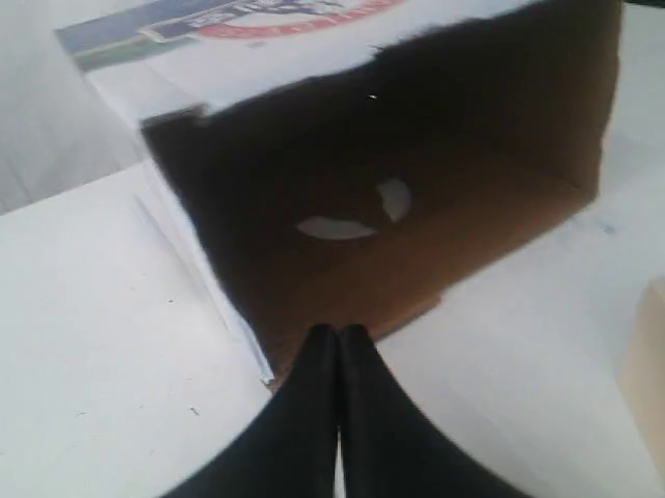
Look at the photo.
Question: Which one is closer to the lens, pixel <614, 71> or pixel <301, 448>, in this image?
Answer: pixel <301, 448>

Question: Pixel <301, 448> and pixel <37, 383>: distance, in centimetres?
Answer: 24.6 centimetres

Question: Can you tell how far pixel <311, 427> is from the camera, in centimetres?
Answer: 7.5 centimetres

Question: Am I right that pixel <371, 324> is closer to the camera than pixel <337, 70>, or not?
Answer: no

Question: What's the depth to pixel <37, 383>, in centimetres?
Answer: 26.2 centimetres

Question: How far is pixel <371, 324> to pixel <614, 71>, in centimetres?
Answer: 17.2 centimetres

